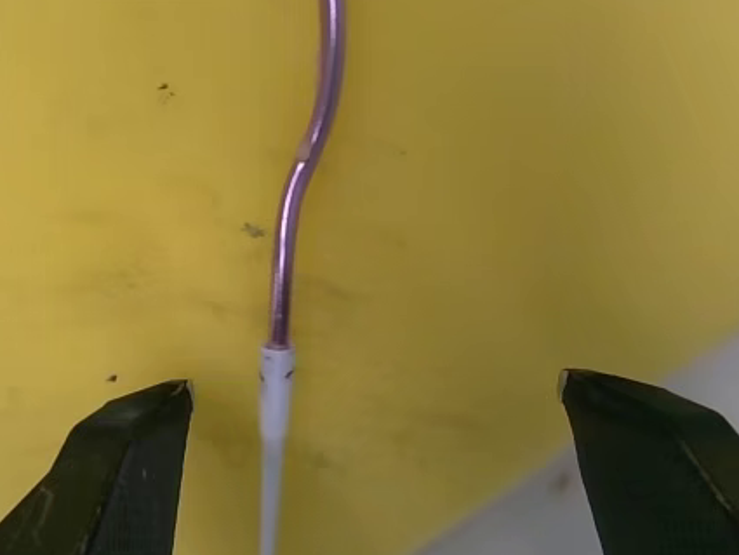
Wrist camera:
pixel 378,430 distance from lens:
4.1 inches.
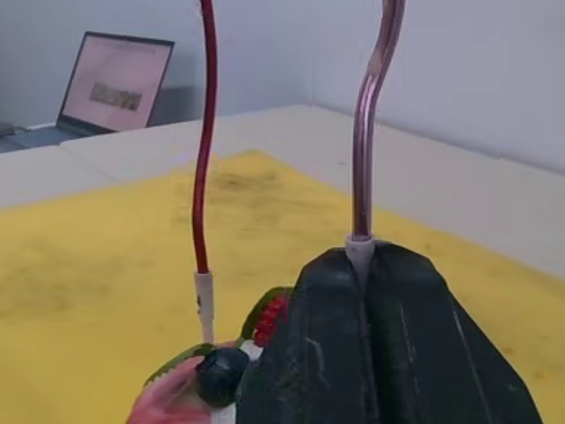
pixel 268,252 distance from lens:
15.5 inches.
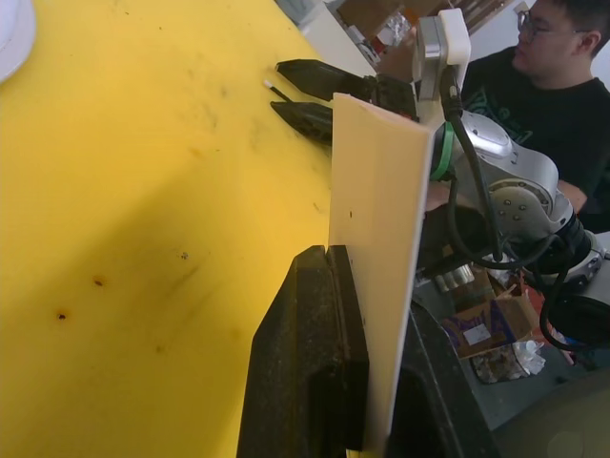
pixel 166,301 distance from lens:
5.4 inches.
